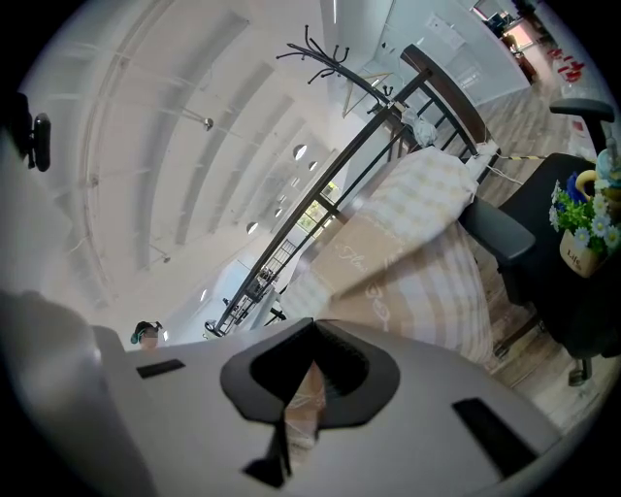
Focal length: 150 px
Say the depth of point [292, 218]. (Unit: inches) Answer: I'd say 43.8 inches.
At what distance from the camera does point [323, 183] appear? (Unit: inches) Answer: That's 40.2 inches.
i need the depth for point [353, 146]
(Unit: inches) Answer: Around 34.9 inches.
